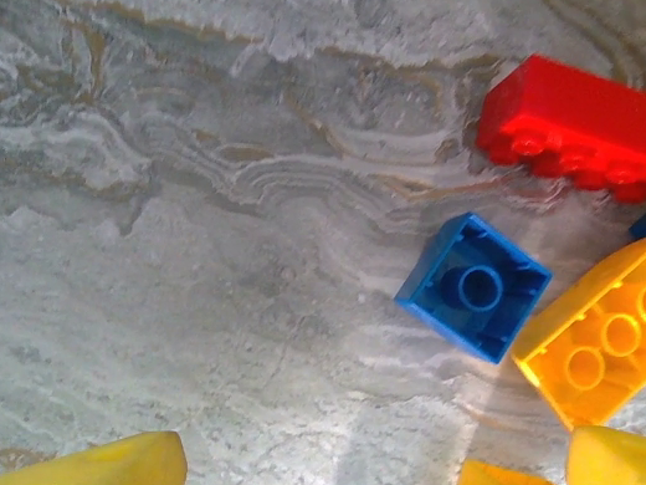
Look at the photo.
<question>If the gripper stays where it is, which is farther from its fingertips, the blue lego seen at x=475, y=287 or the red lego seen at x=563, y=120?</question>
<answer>The red lego.</answer>
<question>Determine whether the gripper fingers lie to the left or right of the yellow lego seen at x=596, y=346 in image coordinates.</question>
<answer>Left.</answer>
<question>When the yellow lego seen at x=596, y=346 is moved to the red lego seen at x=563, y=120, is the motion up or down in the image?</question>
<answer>Up.</answer>
